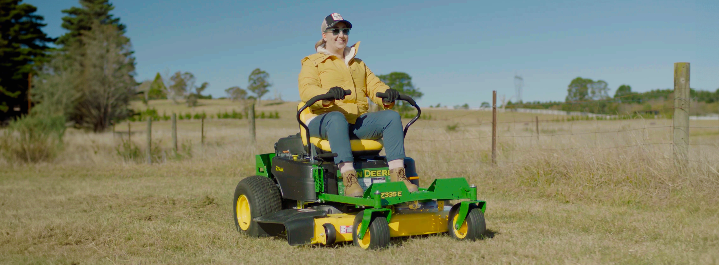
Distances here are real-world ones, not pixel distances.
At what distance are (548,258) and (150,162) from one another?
36.5ft

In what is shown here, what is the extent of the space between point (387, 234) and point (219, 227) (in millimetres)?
2188

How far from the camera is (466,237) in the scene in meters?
4.46

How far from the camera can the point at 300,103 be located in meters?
5.25

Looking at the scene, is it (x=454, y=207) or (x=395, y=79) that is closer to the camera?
(x=454, y=207)

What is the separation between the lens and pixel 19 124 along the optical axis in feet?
44.0

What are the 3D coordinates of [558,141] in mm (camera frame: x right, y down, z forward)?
(2999, 139, 8375)

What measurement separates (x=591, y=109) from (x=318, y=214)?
6505mm

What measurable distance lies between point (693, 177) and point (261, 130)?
37.6 feet

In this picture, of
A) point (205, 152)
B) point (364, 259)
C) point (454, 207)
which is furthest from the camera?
point (205, 152)

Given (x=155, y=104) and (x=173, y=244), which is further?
(x=155, y=104)

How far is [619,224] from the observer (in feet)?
16.6

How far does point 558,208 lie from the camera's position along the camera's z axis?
6.15m

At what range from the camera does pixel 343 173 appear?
4453 mm

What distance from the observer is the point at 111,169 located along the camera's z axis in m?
12.1

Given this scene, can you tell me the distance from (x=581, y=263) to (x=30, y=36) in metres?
43.4

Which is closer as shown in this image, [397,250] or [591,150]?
[397,250]

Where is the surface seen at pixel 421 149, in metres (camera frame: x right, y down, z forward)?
(1.22, 0.33, 11.00)

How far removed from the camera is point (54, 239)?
4.98 meters

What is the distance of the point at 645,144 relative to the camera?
6.99 meters

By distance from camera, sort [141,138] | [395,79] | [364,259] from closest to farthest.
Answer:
[364,259]
[395,79]
[141,138]

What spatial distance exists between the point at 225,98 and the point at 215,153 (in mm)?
64112

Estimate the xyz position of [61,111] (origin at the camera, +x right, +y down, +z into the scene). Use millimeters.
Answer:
(-17880, -1269, 33344)
